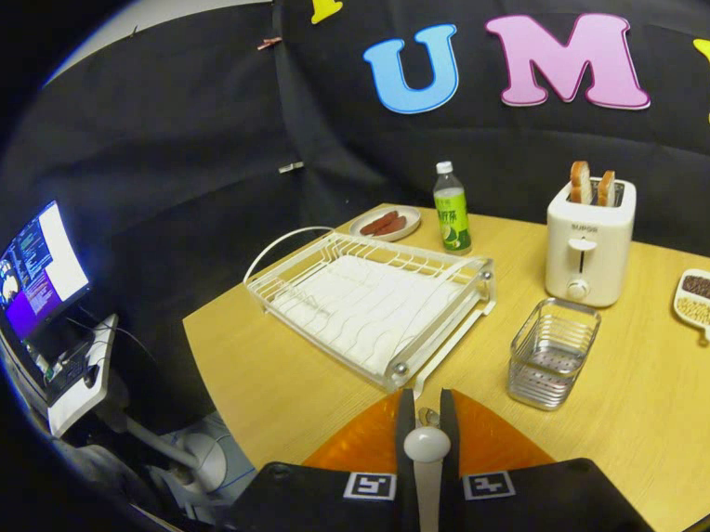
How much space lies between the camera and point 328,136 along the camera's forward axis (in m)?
1.031

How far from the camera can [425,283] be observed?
512mm

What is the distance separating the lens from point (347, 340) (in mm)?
445

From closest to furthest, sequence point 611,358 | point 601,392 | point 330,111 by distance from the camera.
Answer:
point 601,392
point 611,358
point 330,111

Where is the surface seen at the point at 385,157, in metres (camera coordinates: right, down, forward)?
(0.081, -0.396, 0.913)

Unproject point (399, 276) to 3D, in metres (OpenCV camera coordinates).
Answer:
(0.081, 0.022, 0.556)

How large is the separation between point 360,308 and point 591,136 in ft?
2.070

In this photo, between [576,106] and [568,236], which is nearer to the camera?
[568,236]

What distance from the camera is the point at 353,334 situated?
0.452 metres

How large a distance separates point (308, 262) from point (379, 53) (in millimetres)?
720

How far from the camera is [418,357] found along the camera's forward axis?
0.357 meters

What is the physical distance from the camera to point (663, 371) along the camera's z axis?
0.194 metres

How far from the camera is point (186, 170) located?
890 millimetres

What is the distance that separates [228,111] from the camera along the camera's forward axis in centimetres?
89.8

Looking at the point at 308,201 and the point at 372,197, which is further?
the point at 308,201

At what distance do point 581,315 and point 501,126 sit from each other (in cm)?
57.3

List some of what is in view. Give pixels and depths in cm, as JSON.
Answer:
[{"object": "white spoon", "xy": [426, 445], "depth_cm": 7.8}]

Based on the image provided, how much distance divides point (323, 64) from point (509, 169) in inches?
30.56
